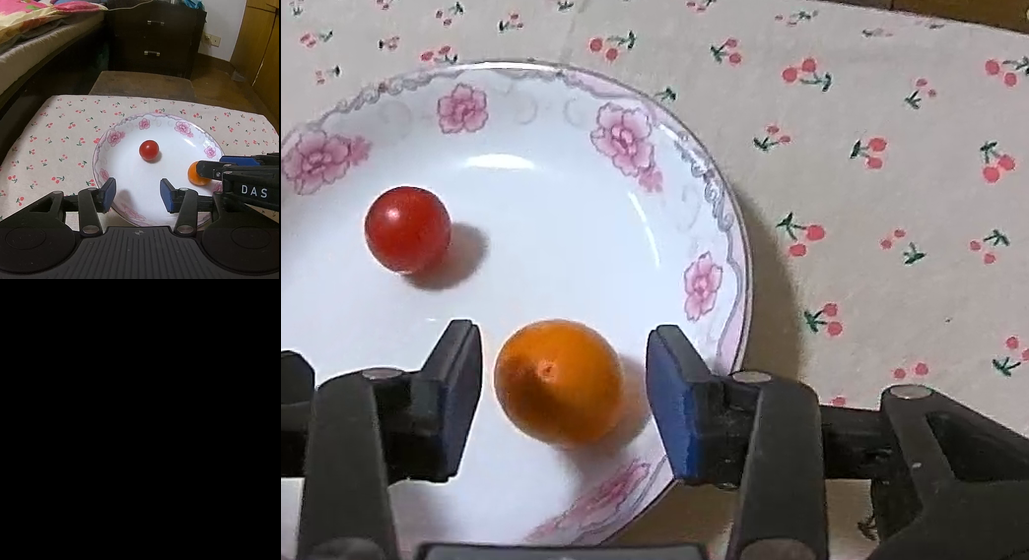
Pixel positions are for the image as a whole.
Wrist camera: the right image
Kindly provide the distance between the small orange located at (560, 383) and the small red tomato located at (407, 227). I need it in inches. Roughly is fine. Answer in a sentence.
The segment joining the small orange located at (560, 383) and the small red tomato located at (407, 227) has a length of 3 in.
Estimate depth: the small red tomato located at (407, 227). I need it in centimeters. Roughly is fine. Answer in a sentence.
The small red tomato located at (407, 227) lies at roughly 23 cm from the camera.
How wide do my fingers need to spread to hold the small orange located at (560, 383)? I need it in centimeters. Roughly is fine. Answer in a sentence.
In reality, the small orange located at (560, 383) is 3 cm wide.
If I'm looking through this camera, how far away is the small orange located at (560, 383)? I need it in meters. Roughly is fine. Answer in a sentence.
The small orange located at (560, 383) has a depth from the camera of 0.17 m.
